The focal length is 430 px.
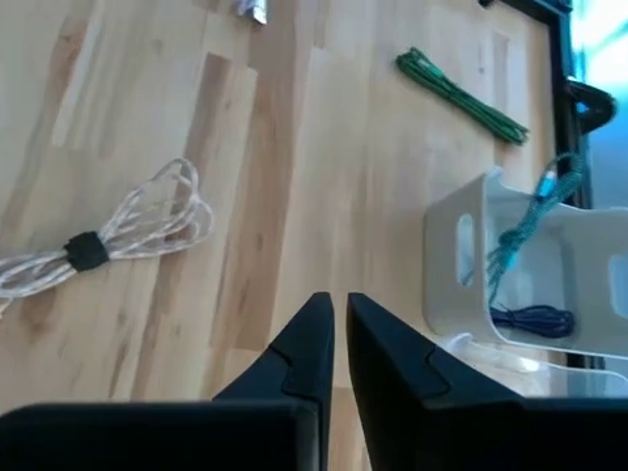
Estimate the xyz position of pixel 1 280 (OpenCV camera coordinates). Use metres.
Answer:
(-0.186, 0.027, 0.245)

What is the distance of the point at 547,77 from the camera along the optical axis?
1.739 ft

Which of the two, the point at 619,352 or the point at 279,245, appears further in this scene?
the point at 619,352

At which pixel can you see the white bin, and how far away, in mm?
(531, 283), 435 mm

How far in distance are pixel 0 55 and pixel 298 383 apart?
0.34 metres

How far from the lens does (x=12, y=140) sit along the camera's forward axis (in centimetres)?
27.5

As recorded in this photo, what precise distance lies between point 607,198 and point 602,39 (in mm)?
948

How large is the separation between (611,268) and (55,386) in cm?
47.8

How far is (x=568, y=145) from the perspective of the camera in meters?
0.50

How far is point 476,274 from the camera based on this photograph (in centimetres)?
31.9

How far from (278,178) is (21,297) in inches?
7.77

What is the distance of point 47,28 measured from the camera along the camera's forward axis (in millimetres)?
299

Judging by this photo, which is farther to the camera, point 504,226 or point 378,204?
point 504,226

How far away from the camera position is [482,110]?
457 millimetres

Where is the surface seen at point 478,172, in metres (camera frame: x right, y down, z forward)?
(0.172, -0.066, 0.446)

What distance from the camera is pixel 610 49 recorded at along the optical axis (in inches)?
89.60

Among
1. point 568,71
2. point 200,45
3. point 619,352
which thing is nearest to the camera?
point 200,45

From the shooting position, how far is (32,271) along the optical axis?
0.25m

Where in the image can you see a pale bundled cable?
(94,246)
